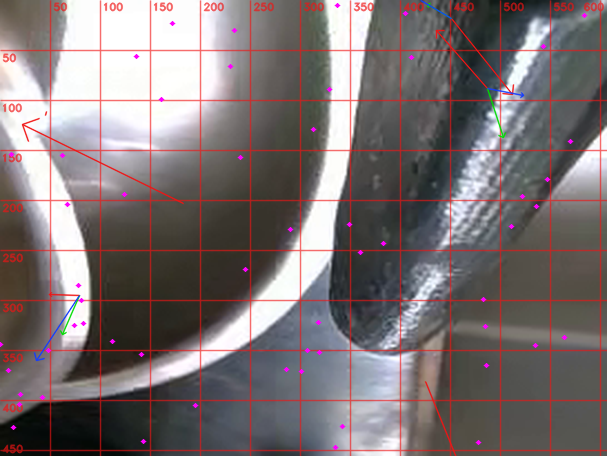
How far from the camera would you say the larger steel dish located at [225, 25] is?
15.2 centimetres

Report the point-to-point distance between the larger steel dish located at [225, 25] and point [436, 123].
9.2 centimetres

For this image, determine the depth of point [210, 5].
15.2 centimetres

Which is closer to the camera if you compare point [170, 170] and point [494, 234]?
point [494, 234]

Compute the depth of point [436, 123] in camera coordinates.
6.6 centimetres

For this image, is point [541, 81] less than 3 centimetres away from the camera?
no

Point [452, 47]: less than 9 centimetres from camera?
yes

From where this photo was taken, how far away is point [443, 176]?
6.8 centimetres

